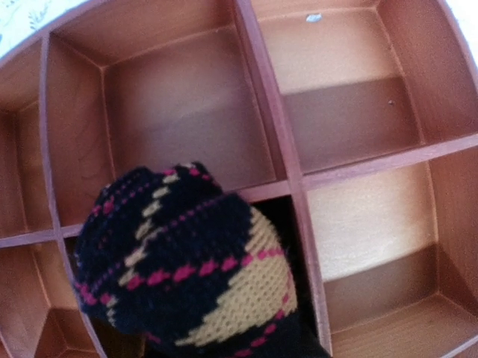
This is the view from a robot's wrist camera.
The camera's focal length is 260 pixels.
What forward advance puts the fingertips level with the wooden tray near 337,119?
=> 2.1 inches ahead.
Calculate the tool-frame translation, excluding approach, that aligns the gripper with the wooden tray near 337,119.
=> The gripper should go 1.9 inches to the right and 2.5 inches up.
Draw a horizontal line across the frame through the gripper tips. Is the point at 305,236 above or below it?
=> The point at 305,236 appears above the gripper tips in the frame.
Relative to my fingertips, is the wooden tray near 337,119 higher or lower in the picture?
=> In the picture, the wooden tray near 337,119 appears higher than the fingertips.
